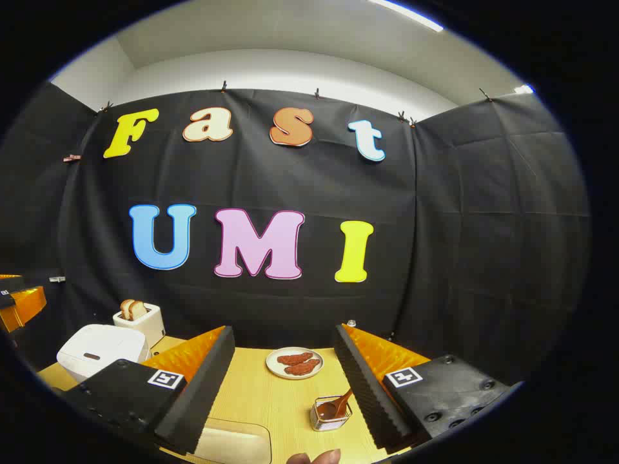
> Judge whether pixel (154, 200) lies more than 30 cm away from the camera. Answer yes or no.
Yes.
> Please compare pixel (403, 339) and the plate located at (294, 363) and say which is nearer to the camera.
The plate located at (294, 363) is in front.
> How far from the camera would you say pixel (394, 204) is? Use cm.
98 cm from the camera.
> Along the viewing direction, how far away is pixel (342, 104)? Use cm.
That's 96 cm.
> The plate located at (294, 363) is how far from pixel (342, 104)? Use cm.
Around 142 cm, point to point.
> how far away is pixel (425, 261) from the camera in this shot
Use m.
0.91 m or so.
